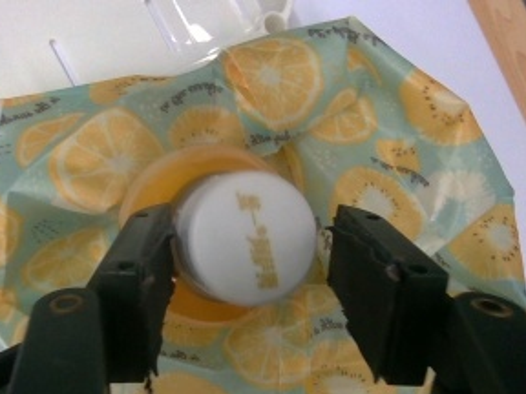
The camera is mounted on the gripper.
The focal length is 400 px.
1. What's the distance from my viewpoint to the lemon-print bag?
19.8 cm.
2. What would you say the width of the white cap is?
3.4 cm.
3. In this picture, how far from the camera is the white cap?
9.5 cm.
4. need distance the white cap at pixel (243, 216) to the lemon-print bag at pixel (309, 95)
12.7 cm.
